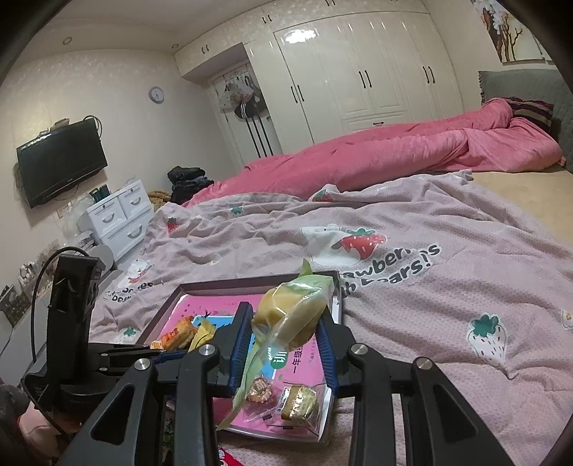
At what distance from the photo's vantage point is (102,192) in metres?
1.13

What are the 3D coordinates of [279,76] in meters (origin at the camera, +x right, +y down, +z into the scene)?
(-0.047, -1.995, 1.941)

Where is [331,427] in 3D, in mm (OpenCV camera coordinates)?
(43, 160, 150)

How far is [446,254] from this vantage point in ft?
0.81

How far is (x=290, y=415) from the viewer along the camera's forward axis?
14.9 centimetres

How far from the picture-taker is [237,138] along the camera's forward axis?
307.0cm

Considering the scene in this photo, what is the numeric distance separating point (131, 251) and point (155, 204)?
1.482 feet

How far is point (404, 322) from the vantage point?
20.9 centimetres

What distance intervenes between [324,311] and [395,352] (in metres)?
0.15

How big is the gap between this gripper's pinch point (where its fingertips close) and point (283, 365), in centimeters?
13.5

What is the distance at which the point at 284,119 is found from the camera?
2.25 meters

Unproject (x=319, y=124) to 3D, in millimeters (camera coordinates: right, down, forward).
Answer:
(402, -1438, 2195)

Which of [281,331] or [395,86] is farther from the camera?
[395,86]

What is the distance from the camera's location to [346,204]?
0.48 m

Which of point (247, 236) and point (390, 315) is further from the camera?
point (247, 236)

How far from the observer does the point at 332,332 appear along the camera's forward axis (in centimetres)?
9.1

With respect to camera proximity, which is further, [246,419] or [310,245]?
[310,245]

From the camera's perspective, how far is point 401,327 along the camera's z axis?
20.5 centimetres

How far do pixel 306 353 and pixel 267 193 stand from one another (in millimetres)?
525

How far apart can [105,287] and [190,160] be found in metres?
1.92

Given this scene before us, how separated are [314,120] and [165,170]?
5.682 feet

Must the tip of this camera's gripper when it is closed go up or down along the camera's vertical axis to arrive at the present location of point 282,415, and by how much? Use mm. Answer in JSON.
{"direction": "down", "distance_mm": 106}

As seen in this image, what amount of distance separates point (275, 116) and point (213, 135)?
3.619 feet

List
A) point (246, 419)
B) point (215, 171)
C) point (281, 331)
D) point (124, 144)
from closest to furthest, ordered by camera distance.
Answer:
point (281, 331)
point (246, 419)
point (124, 144)
point (215, 171)

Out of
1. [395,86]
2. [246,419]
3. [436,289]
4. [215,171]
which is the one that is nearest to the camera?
[246,419]

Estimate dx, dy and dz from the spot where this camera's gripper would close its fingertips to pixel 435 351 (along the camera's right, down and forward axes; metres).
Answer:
(0.153, 0.065, 0.038)

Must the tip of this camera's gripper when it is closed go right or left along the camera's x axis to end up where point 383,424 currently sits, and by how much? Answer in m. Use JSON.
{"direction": "right", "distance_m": 0.026}
